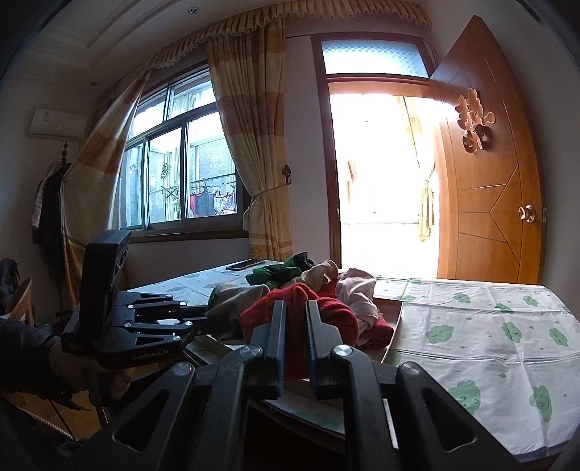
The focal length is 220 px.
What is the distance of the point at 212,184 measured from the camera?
4.900 feet

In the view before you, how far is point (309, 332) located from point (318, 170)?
1270 millimetres

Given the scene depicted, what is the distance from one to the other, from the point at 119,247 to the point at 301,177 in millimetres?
1246

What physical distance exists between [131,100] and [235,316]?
2.320 m

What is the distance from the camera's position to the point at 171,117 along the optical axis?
1.518 m

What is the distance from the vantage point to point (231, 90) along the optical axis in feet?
3.738

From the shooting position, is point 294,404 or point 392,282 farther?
point 392,282

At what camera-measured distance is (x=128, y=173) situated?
5.555 feet

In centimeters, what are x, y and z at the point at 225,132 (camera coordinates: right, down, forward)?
(-42.1, -74.8, 121.6)

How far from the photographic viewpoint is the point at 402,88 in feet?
3.488

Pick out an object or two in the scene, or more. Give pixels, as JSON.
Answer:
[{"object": "dark sleeve", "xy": [21, 358]}]

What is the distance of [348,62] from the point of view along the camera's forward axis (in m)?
1.070

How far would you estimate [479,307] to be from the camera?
1.035 ft

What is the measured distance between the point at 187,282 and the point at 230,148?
0.954m

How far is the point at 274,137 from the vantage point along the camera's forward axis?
1192 millimetres

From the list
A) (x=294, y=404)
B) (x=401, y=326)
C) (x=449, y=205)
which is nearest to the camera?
(x=294, y=404)

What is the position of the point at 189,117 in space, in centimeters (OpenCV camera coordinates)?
(-83.2, -108.6, 143.5)

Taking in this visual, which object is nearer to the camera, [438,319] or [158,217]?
[438,319]
